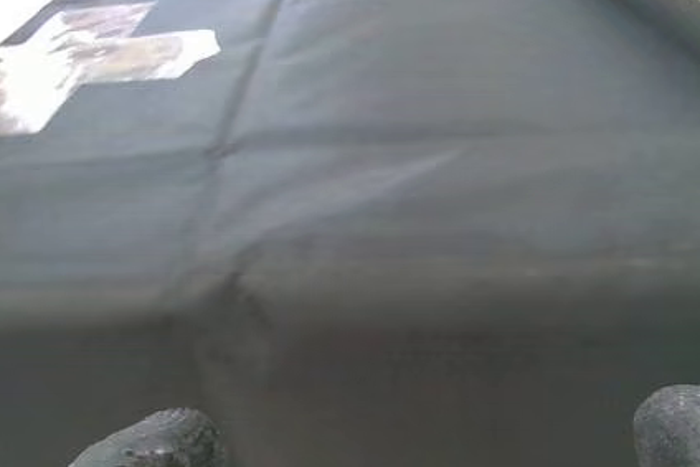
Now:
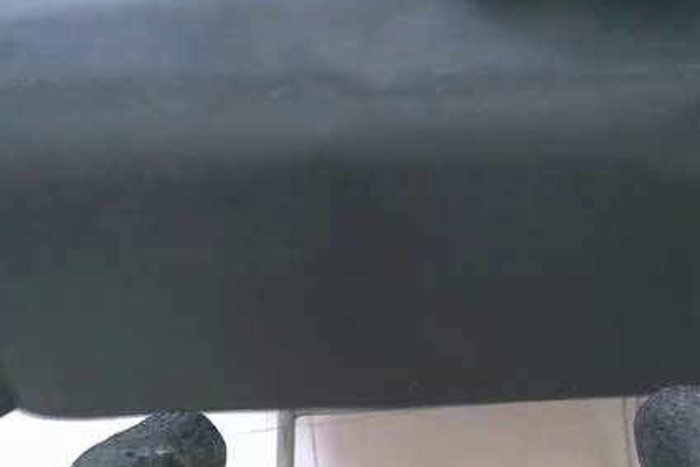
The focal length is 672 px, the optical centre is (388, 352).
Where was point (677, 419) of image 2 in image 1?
on the gripper
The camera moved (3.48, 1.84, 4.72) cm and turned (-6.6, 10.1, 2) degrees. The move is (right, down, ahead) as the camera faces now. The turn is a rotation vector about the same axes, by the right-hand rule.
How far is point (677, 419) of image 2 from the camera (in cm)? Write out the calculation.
Match in image 1: it moves with the camera, so can't triangulate
Depth ≈ 8.8 cm
